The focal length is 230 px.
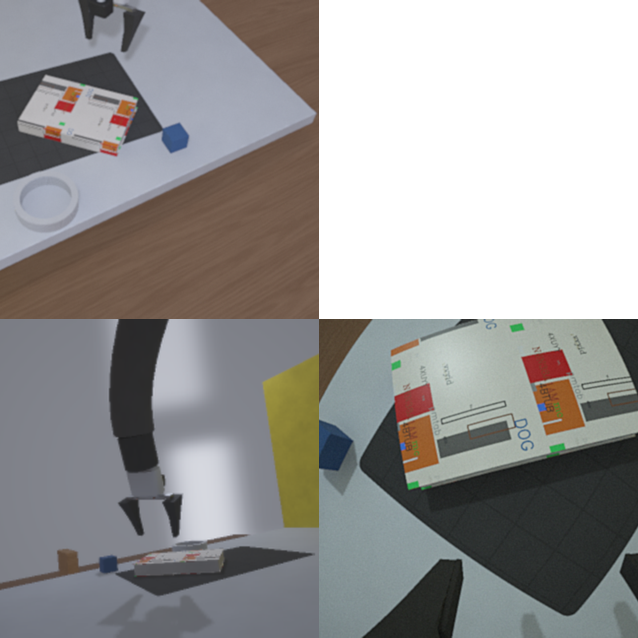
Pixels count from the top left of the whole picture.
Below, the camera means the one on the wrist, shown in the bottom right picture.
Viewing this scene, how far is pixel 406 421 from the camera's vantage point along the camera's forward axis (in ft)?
0.521

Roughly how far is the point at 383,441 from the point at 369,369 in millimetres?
80

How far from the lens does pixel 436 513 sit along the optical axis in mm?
176

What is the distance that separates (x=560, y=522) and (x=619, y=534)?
0.050 m

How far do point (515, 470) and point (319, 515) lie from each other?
0.646ft

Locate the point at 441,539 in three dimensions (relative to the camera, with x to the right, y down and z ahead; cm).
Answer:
(-2.9, 4.7, 17.5)

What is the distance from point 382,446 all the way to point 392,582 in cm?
11.8

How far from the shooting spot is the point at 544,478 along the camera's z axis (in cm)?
16.3

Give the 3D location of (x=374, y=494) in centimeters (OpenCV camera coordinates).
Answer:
(-9.0, 1.3, 18.7)

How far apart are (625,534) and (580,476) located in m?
0.059

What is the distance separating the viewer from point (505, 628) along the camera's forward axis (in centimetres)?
16.2

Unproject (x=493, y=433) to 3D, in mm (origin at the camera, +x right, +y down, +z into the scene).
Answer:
(9, -29, 147)

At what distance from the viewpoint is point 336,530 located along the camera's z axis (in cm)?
19.4

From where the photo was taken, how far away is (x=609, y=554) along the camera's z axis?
0.497 ft

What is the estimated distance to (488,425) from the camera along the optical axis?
148mm

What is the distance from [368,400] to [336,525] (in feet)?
0.399

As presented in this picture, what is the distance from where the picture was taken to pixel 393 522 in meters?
0.183

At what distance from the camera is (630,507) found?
150mm
